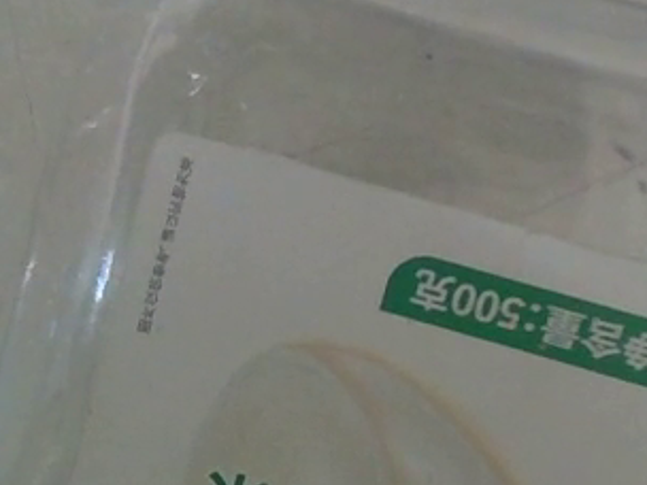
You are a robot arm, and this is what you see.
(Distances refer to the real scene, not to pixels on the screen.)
(1) Any idea how far the spot at (426, 96) is from the spot at (324, 369)? Use a full sentence.
Solution: Going straight from the spot at (426, 96) to the spot at (324, 369) covers 2.5 inches.
(2) Camera-to-spot at (241, 175) range? Use a full sentence.
Solution: The spot at (241, 175) has a depth from the camera of 3.3 inches.
(3) does the camera sit more than 12 inches from the spot at (50, 245)
(Y/N)
Solution: N
(4) What depth does the camera see the spot at (245, 320) at? Use a full sentence.
Solution: The spot at (245, 320) has a depth from the camera of 3.3 inches.
